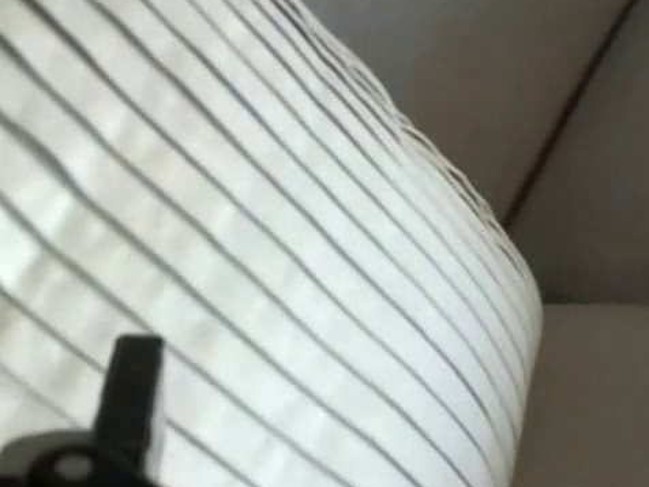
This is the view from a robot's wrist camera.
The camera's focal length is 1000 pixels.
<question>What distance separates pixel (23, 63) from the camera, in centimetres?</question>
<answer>Approx. 22.4 cm</answer>
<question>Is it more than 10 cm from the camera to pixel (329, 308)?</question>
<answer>Yes</answer>
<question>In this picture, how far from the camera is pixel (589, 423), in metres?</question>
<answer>Approx. 0.393 m</answer>
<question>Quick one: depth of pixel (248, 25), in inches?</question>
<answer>Approx. 11.0 in</answer>
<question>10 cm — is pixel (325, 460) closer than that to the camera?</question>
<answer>No</answer>
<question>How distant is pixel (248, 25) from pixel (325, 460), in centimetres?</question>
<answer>Approx. 12.1 cm</answer>
